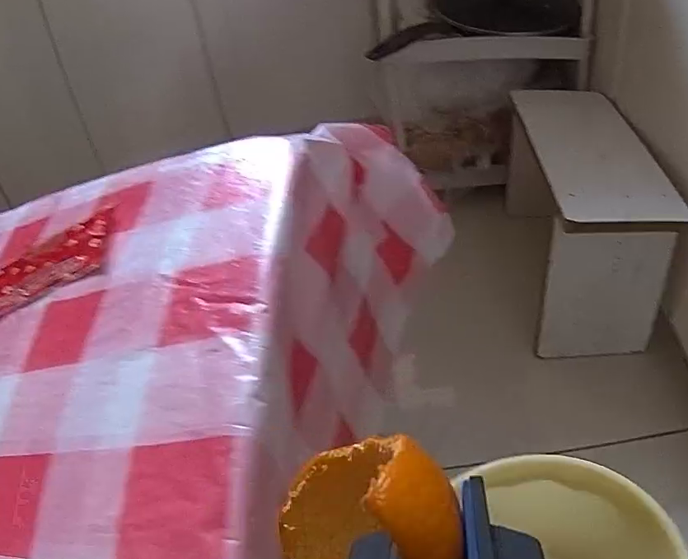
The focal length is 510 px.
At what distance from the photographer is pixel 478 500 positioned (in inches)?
3.82

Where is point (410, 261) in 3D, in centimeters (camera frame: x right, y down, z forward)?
(7.1, -2.0, 54.2)

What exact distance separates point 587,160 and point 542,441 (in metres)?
0.381

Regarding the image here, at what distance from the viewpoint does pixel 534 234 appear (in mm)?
889

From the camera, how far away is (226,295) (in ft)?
0.870

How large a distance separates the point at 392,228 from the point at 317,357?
223mm

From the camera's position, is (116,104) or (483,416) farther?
(116,104)

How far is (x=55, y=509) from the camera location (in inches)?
7.57

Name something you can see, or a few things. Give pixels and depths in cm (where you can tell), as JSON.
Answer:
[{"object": "orange peel", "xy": [381, 519]}, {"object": "yellow bin", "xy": [645, 544], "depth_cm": 28.8}]

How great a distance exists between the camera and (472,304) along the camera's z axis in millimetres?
791

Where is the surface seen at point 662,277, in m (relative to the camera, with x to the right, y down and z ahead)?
(0.407, -0.016, 0.563)

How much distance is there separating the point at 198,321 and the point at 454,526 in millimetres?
199

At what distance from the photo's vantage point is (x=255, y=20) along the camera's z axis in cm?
96.8

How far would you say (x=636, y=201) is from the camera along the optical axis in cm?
52.8

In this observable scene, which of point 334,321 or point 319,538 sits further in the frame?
point 334,321

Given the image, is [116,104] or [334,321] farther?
[116,104]

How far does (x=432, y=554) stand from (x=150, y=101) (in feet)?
4.028

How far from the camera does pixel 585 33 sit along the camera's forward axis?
74.2 centimetres
